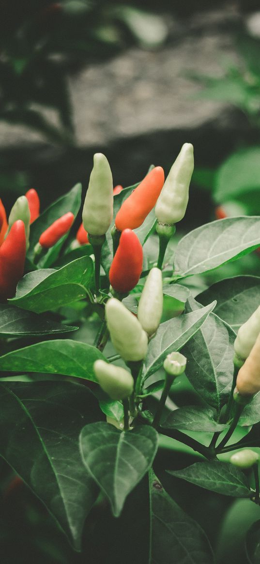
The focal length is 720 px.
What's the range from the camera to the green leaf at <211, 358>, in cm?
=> 26.5
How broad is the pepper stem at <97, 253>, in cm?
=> 0.2
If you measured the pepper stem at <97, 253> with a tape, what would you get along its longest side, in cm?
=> 2.1
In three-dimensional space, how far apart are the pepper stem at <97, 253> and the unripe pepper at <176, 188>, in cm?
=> 3.8
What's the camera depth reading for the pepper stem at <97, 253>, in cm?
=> 27.1
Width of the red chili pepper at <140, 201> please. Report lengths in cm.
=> 1.0
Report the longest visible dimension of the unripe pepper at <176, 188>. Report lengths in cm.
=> 3.0
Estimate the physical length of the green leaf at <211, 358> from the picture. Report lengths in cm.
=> 4.2
